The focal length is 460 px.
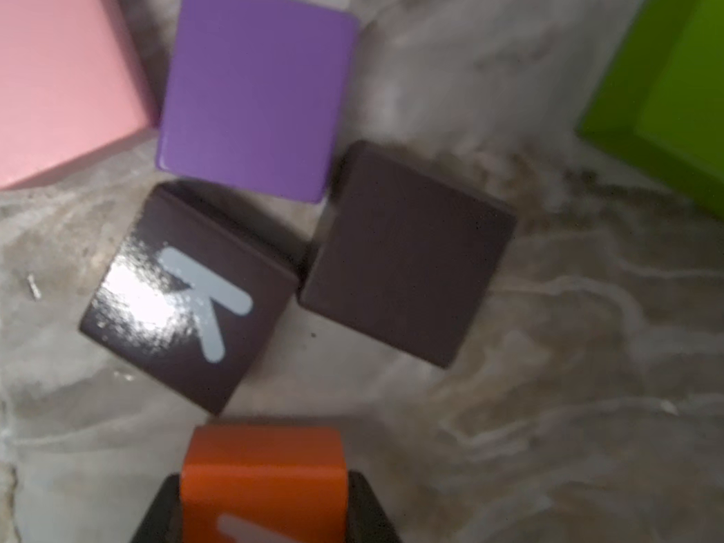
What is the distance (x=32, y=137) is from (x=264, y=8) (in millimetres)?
43

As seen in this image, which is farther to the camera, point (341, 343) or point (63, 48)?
point (341, 343)

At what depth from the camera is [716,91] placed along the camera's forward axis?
8.7cm

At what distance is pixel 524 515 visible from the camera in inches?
4.57

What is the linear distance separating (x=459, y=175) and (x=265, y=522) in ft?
0.23

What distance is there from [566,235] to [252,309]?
0.07 meters

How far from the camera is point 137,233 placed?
7.2 centimetres

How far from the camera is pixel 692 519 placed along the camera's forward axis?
0.406 ft

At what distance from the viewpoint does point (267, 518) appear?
0.08m

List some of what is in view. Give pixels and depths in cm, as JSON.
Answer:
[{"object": "desk", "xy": [544, 433], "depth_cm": 11.3}]

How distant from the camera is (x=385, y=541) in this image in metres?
0.08

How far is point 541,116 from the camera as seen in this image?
9.9cm

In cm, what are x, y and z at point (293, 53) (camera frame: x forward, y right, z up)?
(7.2, -1.1, 3.3)

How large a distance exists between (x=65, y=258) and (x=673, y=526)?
0.14 m

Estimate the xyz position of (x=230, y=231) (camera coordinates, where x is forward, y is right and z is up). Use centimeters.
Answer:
(7.7, -2.3, 0.7)

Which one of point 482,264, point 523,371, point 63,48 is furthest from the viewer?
point 523,371

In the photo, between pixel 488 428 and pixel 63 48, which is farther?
pixel 488 428

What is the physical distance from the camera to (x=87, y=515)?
9.7cm
